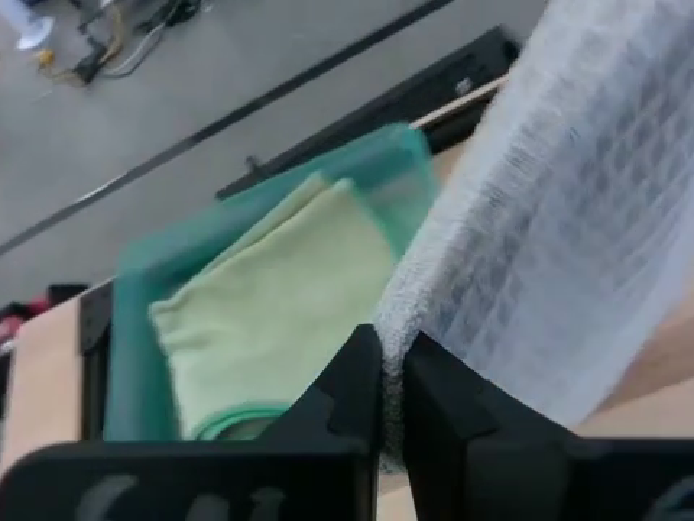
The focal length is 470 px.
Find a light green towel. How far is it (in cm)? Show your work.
Location: (256, 323)
Endpoints: (175, 392), (379, 230)
Span in pixels = √((379 − 175)² + (392 − 230)²) = 260 px
Actual span ≈ 19.1 cm
Depth = focal length × actual span / span in pixels = 470 × 19.1 / 260 = 34.5 cm
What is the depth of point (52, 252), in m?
1.993
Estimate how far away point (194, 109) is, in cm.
203.0
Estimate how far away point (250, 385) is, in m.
0.330
